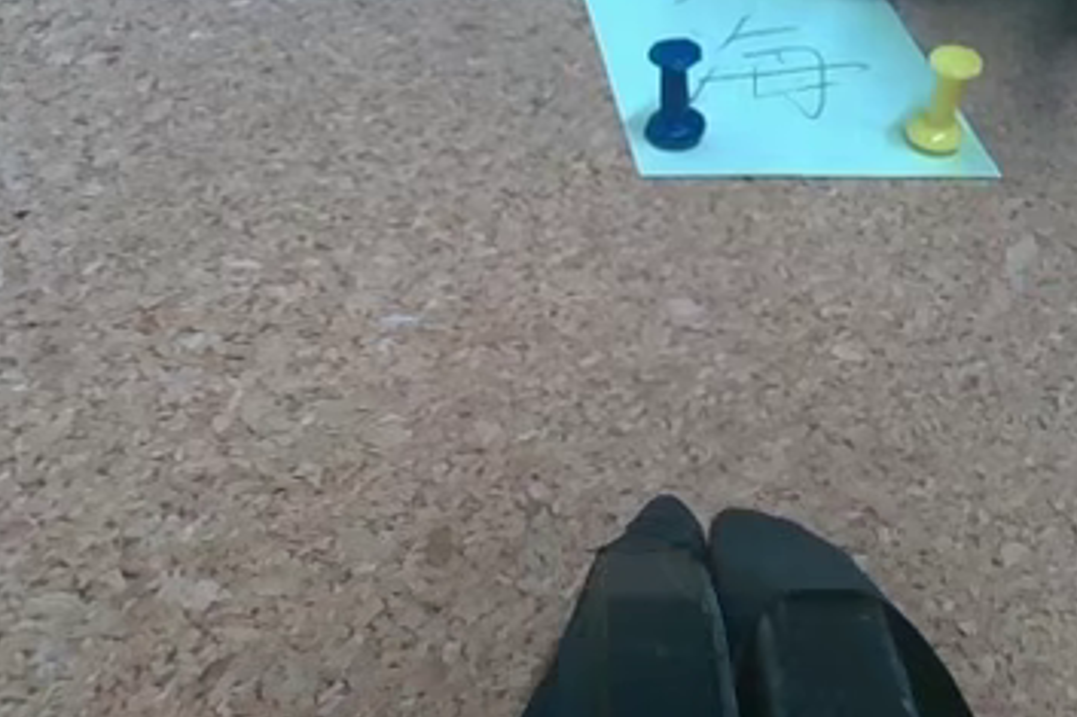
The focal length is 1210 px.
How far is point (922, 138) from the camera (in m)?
0.17
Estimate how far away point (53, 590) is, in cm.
10.4
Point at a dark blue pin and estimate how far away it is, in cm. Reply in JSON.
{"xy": [678, 123], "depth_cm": 15.9}
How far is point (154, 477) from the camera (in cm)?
11.4
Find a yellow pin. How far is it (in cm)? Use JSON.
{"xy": [935, 129], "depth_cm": 16.6}
